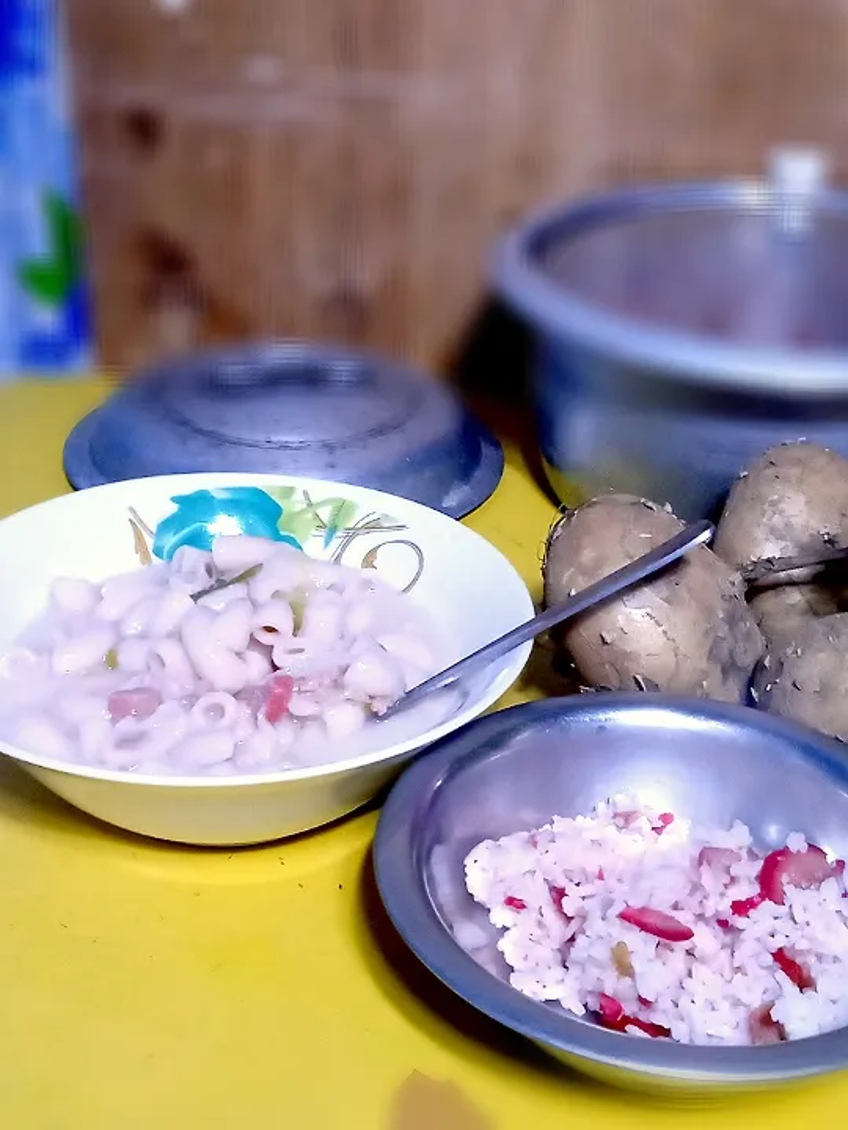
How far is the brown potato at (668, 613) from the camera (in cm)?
55.9
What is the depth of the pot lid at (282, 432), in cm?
80.6
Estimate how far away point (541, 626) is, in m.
0.538
